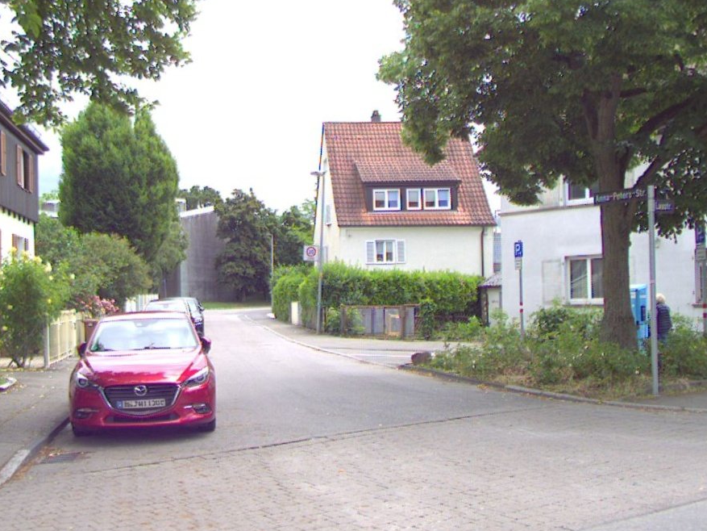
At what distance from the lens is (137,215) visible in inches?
1530

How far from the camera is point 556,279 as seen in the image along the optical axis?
2784 centimetres

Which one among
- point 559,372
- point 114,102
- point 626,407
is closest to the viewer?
point 114,102

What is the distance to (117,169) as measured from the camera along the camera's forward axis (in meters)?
37.9

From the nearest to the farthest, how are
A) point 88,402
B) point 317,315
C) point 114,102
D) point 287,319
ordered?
point 88,402 < point 114,102 < point 317,315 < point 287,319

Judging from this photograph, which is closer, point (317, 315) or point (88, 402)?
point (88, 402)

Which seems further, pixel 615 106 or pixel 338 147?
pixel 338 147

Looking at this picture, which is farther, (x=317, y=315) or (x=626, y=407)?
(x=317, y=315)

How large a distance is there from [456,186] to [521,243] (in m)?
17.8

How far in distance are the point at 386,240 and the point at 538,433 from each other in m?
34.9

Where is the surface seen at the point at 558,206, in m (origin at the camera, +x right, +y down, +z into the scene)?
(6.48, -1.82, 27.81)

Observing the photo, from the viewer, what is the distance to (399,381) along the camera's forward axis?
1415 cm

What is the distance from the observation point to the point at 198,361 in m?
9.26

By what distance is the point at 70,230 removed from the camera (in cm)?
3147

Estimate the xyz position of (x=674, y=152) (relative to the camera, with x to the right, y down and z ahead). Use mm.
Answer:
(4925, -1698, 13807)

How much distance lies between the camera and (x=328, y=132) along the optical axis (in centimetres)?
4739

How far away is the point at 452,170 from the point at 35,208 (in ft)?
76.5

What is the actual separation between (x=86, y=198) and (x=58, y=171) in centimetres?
274

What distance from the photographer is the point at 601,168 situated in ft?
48.7

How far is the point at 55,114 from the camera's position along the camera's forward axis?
11414 millimetres

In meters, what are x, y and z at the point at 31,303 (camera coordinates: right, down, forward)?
(-7.15, 0.79, 16.77)

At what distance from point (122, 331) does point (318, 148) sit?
38628mm

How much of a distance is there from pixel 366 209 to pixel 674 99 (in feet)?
97.5
